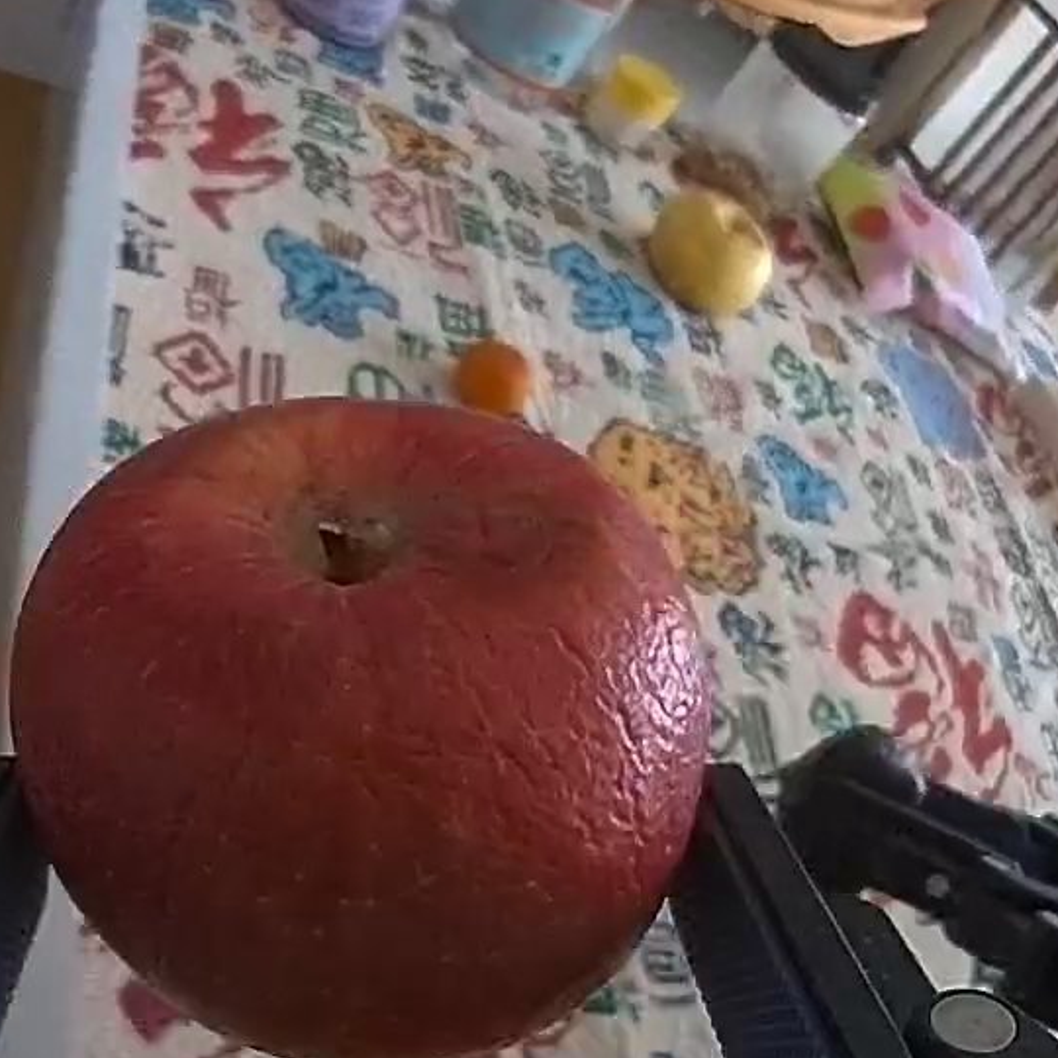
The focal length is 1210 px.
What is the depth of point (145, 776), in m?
0.084
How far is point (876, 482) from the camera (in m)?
0.601
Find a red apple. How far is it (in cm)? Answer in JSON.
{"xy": [363, 747], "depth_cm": 8.2}
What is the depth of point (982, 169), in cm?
227.3
